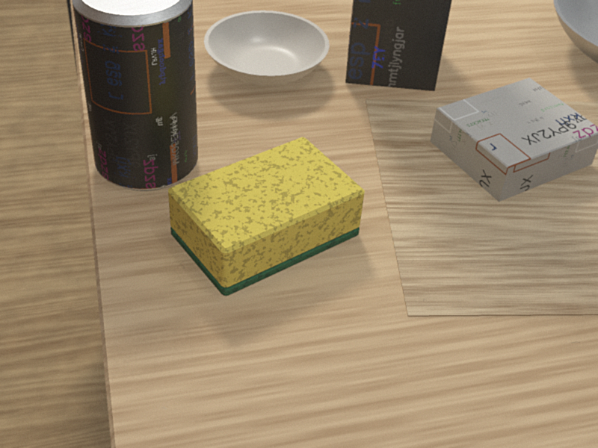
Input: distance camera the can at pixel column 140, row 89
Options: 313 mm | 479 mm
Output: 479 mm
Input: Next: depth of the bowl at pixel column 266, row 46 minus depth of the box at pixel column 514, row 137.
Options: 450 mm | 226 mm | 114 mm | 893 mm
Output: 114 mm
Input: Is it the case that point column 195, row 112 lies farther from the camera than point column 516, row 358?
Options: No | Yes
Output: Yes
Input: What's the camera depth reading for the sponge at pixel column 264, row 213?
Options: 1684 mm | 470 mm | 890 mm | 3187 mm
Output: 470 mm
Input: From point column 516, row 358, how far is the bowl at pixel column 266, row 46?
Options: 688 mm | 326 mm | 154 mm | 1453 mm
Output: 326 mm
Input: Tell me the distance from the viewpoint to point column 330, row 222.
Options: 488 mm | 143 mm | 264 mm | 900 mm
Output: 488 mm
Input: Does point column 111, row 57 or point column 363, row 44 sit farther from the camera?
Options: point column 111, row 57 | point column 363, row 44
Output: point column 363, row 44
